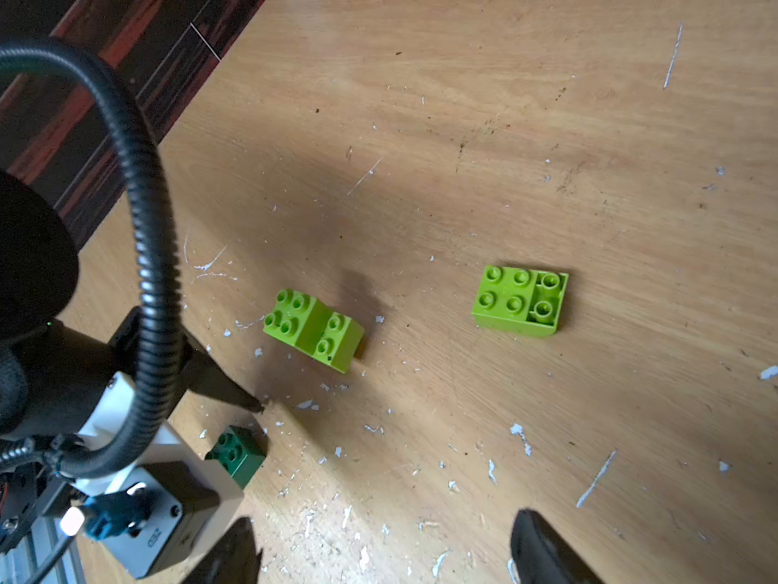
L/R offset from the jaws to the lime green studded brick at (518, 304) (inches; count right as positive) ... +3.1
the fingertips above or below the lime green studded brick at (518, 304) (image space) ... below
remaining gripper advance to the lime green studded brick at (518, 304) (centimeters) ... 13.0
